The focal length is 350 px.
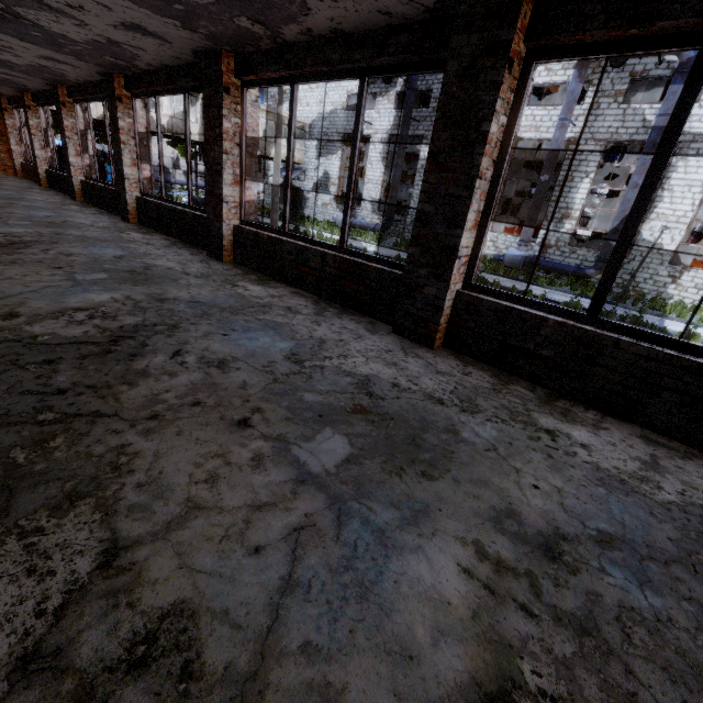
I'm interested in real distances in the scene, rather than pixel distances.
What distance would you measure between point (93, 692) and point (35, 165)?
19.5 meters

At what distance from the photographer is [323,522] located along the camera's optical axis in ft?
5.78

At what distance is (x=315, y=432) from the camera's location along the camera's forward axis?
94.7 inches

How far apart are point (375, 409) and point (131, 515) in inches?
66.5

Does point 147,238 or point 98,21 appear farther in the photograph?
point 147,238

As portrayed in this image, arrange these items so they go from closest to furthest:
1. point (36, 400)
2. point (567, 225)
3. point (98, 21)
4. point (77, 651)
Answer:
1. point (77, 651)
2. point (36, 400)
3. point (98, 21)
4. point (567, 225)

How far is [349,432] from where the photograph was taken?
8.07ft

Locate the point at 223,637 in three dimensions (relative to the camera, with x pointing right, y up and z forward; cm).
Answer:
(-46, -103, 126)

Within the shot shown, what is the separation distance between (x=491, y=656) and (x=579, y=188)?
22987 millimetres

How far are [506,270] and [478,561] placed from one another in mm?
18584

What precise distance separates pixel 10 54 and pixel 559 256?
22800mm

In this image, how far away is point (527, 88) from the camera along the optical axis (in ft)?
10.6

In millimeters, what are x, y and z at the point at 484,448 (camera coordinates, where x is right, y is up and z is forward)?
(952, -694, 2508)

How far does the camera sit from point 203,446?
2.13m

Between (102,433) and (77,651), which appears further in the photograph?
(102,433)

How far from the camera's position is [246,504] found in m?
1.79

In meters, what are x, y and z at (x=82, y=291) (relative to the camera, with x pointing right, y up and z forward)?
(-3.21, 0.72, 4.20)

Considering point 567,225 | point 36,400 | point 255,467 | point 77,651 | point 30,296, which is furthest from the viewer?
point 567,225

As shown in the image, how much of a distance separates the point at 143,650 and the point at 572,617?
169cm

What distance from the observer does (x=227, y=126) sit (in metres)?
5.77

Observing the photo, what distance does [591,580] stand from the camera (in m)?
1.68

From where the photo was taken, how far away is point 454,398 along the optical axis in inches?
123

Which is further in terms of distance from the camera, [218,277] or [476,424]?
[218,277]
